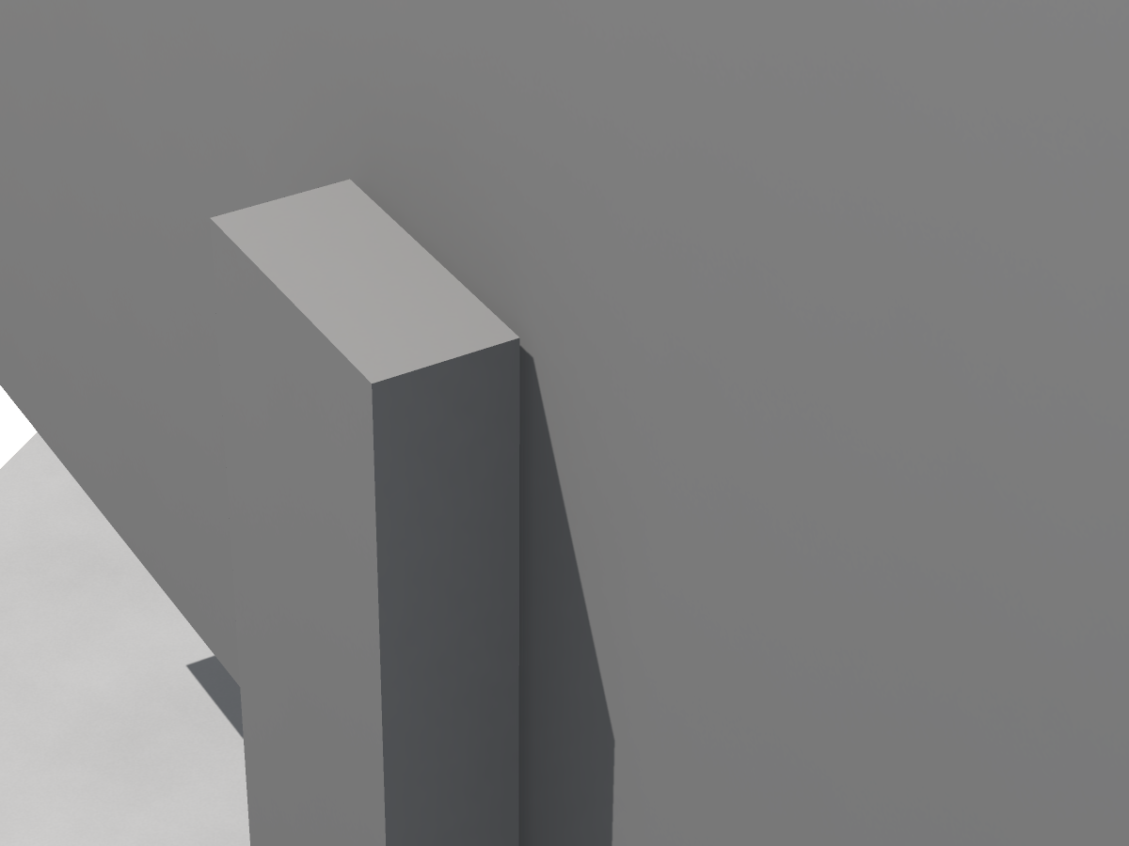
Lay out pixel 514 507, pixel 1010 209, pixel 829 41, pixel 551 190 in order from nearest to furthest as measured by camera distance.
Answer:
1. pixel 1010 209
2. pixel 829 41
3. pixel 551 190
4. pixel 514 507

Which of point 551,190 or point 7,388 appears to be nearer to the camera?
point 551,190

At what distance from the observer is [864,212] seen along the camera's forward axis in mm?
366

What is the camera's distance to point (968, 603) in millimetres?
370

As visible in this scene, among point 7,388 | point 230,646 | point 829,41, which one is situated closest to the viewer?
point 829,41

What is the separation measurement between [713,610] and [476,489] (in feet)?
0.175

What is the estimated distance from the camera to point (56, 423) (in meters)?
0.683

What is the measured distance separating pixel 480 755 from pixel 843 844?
9.6 cm

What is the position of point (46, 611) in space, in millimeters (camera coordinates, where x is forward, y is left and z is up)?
(854, 145, -53)

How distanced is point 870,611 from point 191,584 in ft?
0.877

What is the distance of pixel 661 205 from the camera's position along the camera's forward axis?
0.409 metres

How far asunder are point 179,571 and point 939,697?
0.284 metres

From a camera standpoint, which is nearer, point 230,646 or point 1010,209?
point 1010,209

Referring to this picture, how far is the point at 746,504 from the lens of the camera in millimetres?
412

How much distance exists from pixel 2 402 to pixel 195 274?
1.816m

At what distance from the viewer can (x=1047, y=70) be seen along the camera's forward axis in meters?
0.326

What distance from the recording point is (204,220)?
56.4cm

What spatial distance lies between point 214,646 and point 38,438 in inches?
12.20

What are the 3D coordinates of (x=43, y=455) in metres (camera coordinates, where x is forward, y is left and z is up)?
(0.917, 0.157, -0.010)

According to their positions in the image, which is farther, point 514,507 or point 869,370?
point 514,507

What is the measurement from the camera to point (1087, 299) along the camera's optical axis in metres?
0.332

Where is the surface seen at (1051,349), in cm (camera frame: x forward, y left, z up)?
(34.0, -5.4, 0.8)

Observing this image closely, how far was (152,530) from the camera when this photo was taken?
644 millimetres
